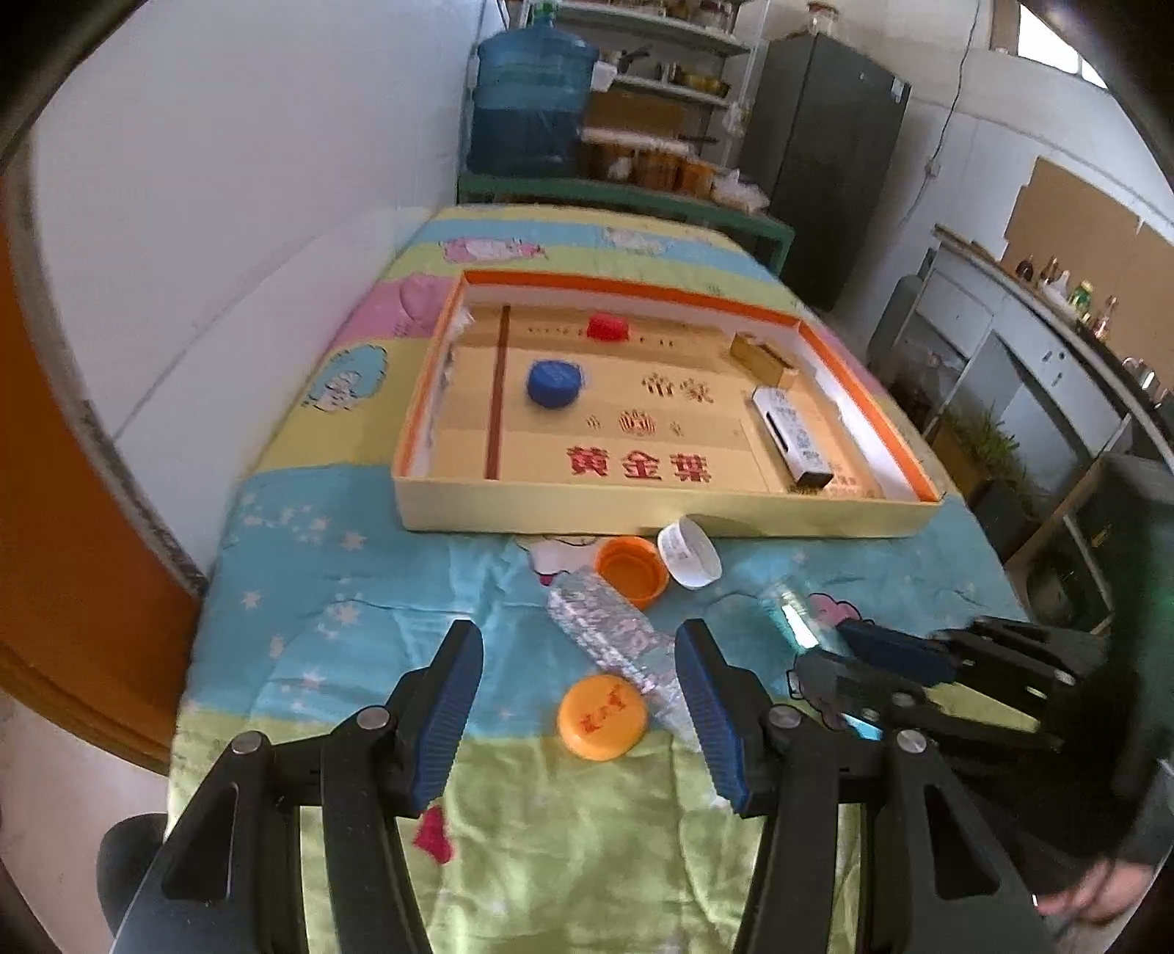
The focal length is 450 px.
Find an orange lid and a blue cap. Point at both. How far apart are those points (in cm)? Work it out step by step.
Orange lid: at (630, 569), depth: about 18.8 cm
Blue cap: at (555, 382), depth: about 24.0 cm
Difference across the image: about 10.1 cm
Depth difference = 24.0 - 18.8 = 5.2 cm
Total distance = sqrt(difference across the image^2 + depth difference^2) = sqrt(10.1^2 + 5.2^2) = 11.4 cm
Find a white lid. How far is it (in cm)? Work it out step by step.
Location: (690, 551)
Edges: (670, 523), (707, 585)
Span in pixels = sqrt((707 - 670)^2 + (585 - 523)^2) = 72 px
Physical span: about 3.0 cm
Depth = focal length * physical span / span in pixels = 450 * 3.0 / 72 = 18.8 cm
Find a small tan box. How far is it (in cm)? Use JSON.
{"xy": [763, 357], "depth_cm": 30.7}
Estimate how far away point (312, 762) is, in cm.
6.5
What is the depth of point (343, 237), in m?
0.282
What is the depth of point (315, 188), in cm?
21.2
